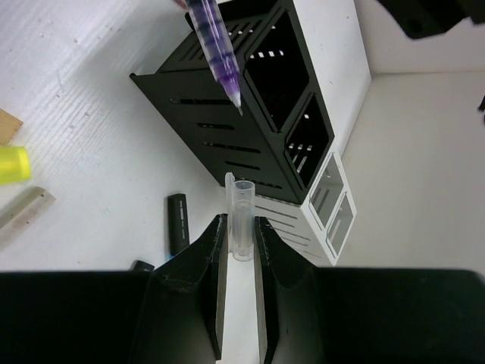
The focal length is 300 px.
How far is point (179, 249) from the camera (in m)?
0.360
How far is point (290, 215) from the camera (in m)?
0.375
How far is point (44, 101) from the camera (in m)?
0.236
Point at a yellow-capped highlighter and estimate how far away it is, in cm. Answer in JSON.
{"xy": [14, 158], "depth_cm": 21.5}
